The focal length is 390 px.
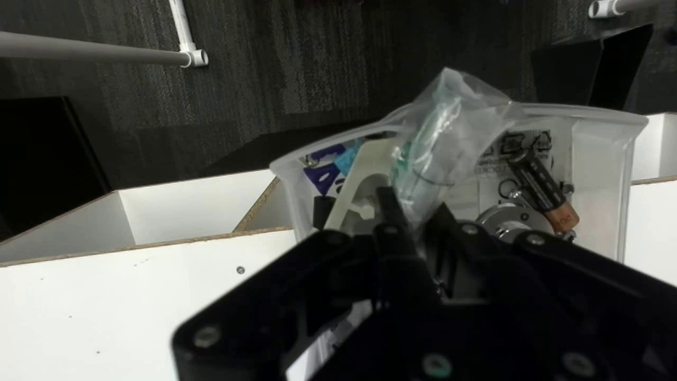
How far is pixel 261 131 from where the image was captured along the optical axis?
112.4cm

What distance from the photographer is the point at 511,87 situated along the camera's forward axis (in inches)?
42.09

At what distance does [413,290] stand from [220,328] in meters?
0.04

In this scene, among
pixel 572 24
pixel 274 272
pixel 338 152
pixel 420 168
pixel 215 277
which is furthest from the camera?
pixel 572 24

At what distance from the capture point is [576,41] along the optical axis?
2.876 ft

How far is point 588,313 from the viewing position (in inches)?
4.13

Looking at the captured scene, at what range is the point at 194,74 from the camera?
109.2 centimetres

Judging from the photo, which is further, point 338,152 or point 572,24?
point 572,24

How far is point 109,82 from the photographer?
3.627ft

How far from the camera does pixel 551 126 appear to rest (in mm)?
193

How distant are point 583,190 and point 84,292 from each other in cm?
42.0

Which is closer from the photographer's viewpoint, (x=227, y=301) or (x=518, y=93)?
(x=227, y=301)

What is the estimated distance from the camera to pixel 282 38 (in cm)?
105.8

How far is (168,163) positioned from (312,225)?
1.08 meters

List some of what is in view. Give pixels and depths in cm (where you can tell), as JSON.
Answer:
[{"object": "clear bag", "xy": [457, 116]}, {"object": "top drawer", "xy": [603, 164], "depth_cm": 19.1}]

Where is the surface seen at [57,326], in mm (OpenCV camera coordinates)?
(-280, 133, 385)

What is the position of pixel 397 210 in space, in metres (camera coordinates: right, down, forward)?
(0.022, 0.007, 0.145)

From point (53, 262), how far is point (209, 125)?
811 millimetres
